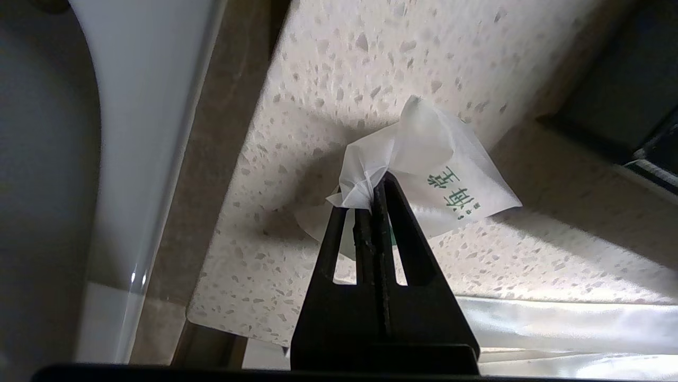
Operator: From the camera's viewpoint, is the point at x=208, y=284 closer in than the counter at pixel x=339, y=75?
[a] No [b] Yes
Robot: a
Operator: How far away from the viewer does the sachet at pixel x=439, y=169 sit?
[a] 4.6 inches [b] 6.9 inches
Robot: a
Operator: What is the depth value of the point at x=672, y=344?
[a] 6.9 inches [b] 3.7 inches
Robot: a
Operator: I wonder if the point at x=99, y=29 is further away from the camera than the point at x=569, y=222.
[a] No [b] Yes
Robot: b
